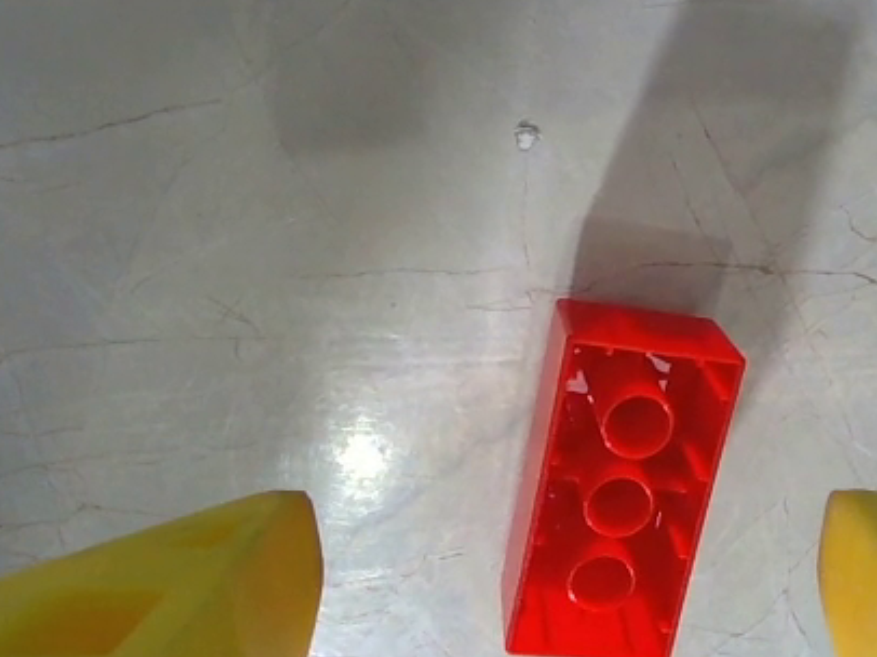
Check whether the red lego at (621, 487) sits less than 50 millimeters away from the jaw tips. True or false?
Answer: False.
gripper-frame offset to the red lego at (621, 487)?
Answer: 10 millimeters to the right, 39 millimeters down, 48 millimeters forward.
